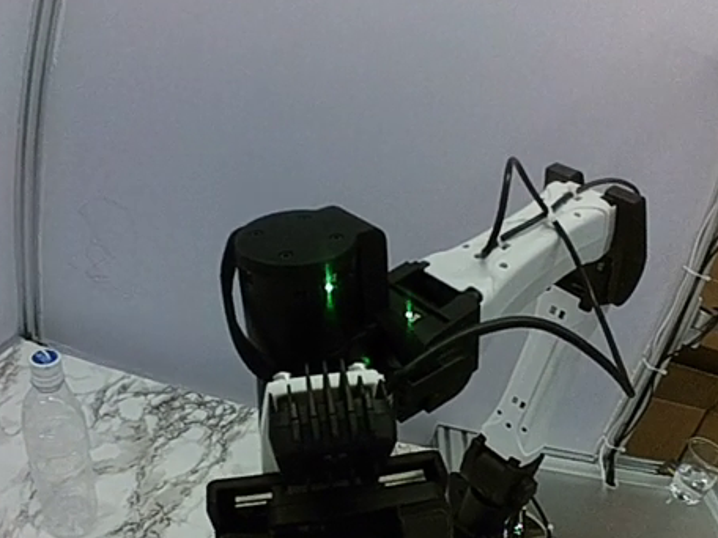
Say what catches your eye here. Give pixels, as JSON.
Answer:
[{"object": "tall clear bottle", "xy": [59, 449]}]

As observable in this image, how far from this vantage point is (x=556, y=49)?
24.12 inches

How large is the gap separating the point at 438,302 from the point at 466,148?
16.05 inches

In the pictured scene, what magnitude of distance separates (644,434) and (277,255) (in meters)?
2.347

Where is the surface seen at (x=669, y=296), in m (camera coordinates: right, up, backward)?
(0.461, -0.034, -0.696)

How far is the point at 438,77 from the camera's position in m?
0.645

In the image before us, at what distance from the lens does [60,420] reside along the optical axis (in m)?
0.416

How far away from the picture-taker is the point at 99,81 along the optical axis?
691mm

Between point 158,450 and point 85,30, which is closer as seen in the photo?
point 158,450

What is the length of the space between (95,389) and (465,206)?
58.7cm

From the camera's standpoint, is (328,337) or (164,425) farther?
(164,425)

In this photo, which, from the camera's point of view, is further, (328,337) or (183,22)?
(183,22)

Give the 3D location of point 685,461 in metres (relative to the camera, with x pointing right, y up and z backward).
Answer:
(0.554, -0.319, -0.741)

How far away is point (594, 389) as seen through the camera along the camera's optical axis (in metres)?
0.761

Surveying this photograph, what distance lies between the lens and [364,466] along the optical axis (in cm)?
17.5

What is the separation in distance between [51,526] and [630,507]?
0.791 m

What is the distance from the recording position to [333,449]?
158 millimetres

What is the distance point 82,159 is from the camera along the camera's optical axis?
2.401ft
